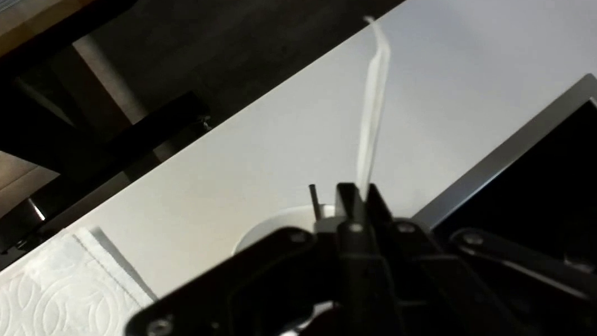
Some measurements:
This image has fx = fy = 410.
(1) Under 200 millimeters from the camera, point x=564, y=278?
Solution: Yes
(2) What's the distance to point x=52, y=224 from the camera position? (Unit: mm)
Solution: Around 1077 millimeters.
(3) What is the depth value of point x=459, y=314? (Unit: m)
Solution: Maybe 0.085 meters.
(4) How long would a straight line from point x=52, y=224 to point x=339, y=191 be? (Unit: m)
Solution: Straight line: 1.150 meters.
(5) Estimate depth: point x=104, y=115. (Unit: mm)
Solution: That's 1158 millimeters.
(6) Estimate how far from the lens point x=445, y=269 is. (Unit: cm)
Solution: That's 10.1 centimeters.
